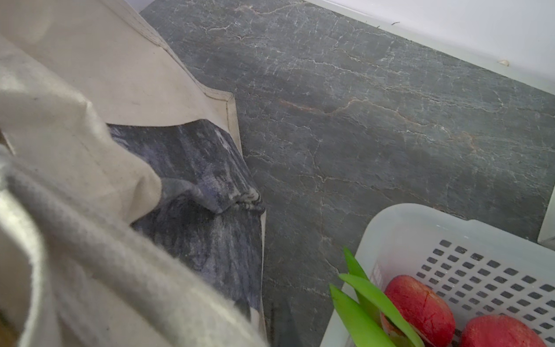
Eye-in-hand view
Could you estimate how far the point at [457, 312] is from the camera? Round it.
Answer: 28 centimetres.
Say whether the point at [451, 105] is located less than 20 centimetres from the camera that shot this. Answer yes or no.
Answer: No.
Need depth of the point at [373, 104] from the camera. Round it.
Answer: 41 centimetres.
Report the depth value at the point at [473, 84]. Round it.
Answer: 40 centimetres.
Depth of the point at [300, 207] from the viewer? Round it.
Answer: 36 centimetres.
